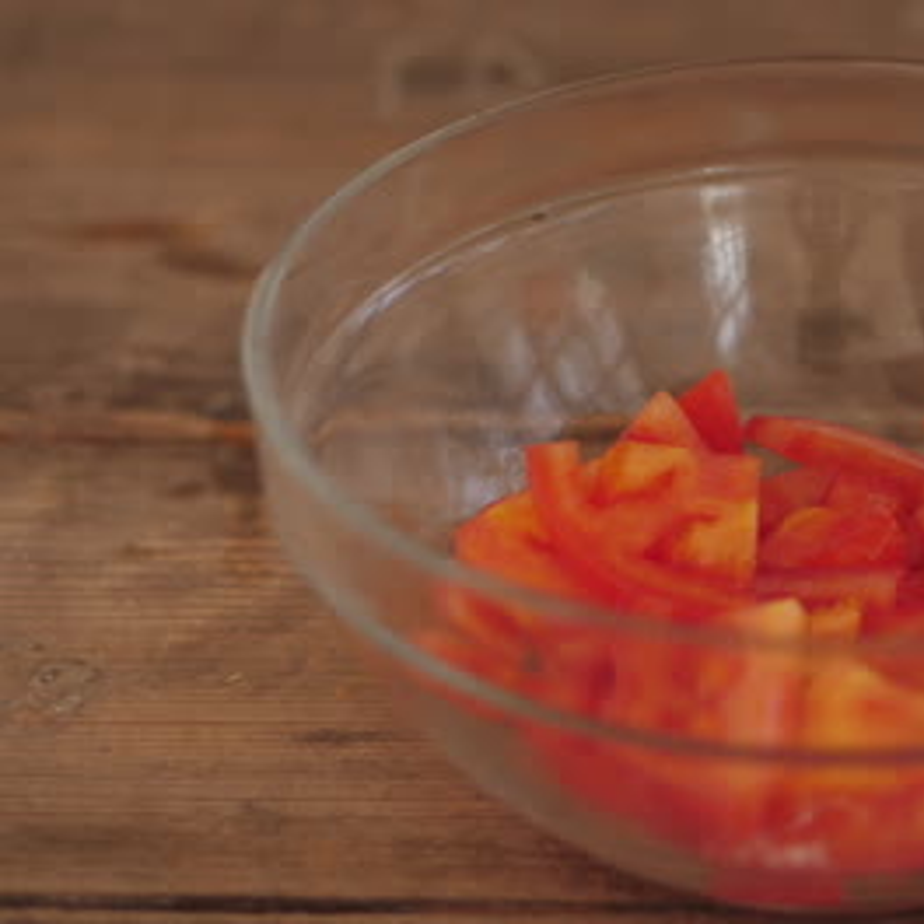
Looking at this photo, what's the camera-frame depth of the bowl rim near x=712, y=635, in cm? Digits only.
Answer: 45.8
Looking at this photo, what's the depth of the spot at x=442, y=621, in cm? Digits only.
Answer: 48.7
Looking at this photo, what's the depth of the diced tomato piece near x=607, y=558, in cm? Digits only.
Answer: 53.3
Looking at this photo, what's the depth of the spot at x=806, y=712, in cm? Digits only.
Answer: 46.8
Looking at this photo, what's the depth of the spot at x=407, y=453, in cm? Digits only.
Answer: 58.2
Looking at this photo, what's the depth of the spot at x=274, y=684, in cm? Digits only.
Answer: 58.4
